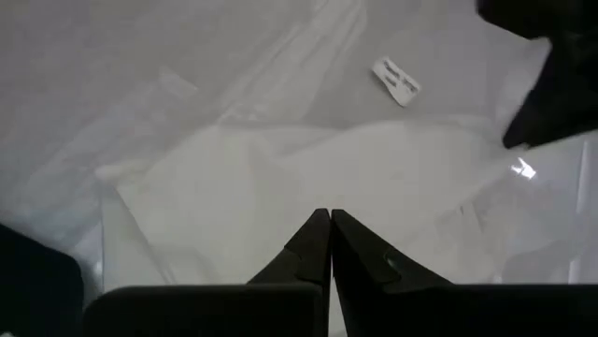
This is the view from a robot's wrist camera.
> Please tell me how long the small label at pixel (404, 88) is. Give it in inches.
2.1 in
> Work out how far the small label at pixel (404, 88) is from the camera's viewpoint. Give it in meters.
0.319 m
